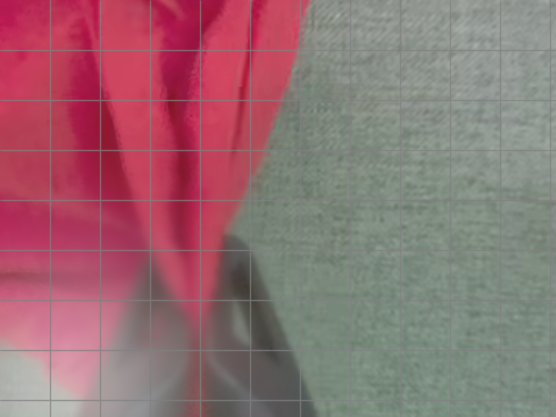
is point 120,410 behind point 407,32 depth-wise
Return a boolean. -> false
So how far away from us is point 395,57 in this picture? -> 0.126 m
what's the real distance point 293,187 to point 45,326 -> 0.051 m
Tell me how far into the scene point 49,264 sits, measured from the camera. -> 0.118 m
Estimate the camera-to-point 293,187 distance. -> 0.127 m
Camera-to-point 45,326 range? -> 0.119 m
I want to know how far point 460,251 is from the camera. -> 0.134 m
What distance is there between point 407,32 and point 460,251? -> 0.042 m
